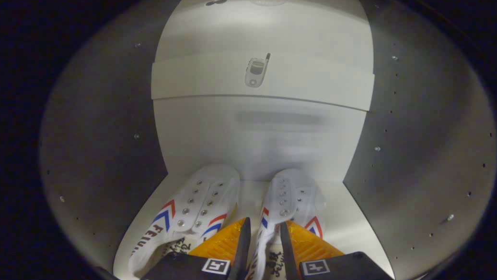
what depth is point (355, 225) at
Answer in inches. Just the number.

5.6

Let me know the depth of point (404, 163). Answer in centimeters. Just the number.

10.6

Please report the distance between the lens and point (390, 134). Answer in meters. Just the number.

0.134

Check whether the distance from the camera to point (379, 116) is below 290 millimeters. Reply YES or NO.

YES

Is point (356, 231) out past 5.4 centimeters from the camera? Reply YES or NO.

YES

